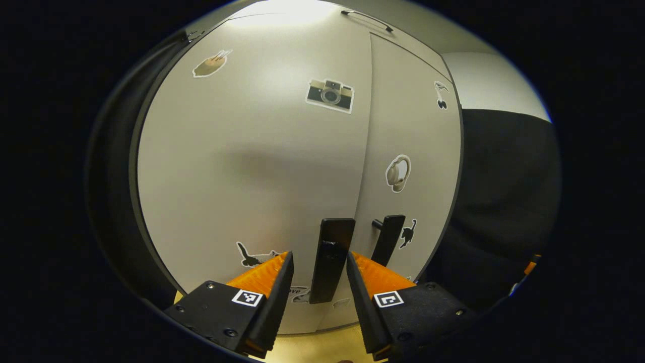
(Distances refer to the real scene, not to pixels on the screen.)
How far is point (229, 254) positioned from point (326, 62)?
0.244 metres

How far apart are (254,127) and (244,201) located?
0.234 ft

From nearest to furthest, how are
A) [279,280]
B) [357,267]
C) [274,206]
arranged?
[279,280], [357,267], [274,206]

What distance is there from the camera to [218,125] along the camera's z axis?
107mm

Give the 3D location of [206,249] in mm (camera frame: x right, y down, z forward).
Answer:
(-120, 77, 123)

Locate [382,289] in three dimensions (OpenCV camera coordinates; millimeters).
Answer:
(40, 78, 79)

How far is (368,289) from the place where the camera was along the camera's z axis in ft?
0.270

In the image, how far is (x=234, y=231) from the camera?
12.9cm

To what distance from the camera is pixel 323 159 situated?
14.1 centimetres

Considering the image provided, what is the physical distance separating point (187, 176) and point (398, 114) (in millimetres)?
234

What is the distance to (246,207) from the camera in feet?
0.423

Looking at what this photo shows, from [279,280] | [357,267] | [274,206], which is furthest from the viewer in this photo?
[274,206]

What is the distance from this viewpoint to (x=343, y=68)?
0.127m

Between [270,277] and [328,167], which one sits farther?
[328,167]

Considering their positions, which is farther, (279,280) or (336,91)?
(336,91)

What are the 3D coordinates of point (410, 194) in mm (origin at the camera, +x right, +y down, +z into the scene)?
(118, 16, 191)

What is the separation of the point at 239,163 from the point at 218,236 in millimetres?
83

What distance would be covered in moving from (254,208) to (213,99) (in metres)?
0.120

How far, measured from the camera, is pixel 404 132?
167 mm

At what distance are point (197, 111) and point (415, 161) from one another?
24.9 cm

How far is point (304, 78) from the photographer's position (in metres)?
0.119

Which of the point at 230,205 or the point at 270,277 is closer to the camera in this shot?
the point at 270,277

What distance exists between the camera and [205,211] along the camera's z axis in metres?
0.117
